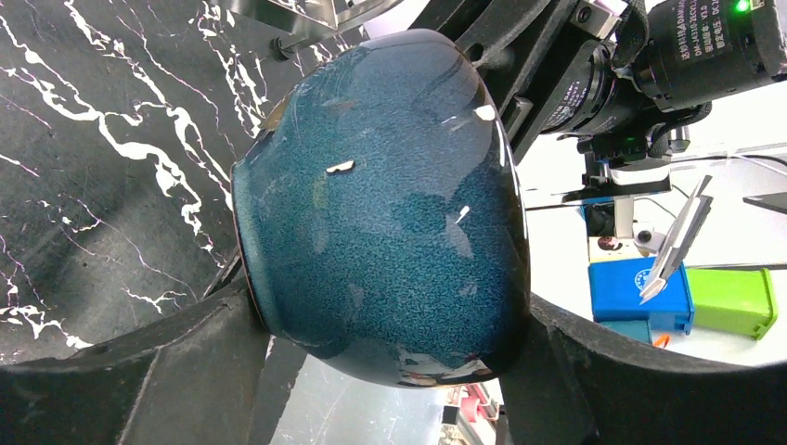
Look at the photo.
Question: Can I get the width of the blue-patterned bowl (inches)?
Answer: 2.7 in

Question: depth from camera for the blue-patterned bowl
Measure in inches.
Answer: 3.5 in

